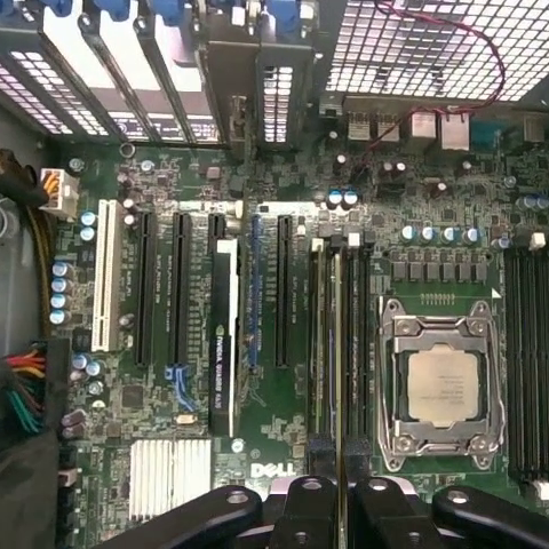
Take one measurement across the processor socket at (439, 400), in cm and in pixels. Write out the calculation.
True size ~ 8.2 cm
Edge pixels: (438, 317), (441, 454)
Size in pixels = sqrt((441 - 438)**2 + (454 - 317)**2) = 137 px
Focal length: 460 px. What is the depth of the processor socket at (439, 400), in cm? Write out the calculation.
Depth = focal length * true size / size in pixels = 460 * 8.2 / 137 = 27.5 cm
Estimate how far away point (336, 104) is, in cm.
26.0
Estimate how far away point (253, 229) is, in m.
0.271
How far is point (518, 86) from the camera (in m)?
0.239
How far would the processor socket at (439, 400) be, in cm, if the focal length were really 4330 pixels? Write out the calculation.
Depth = focal length * true size / size in pixels = 4330 * 8.2 / 137 = 259.2 cm
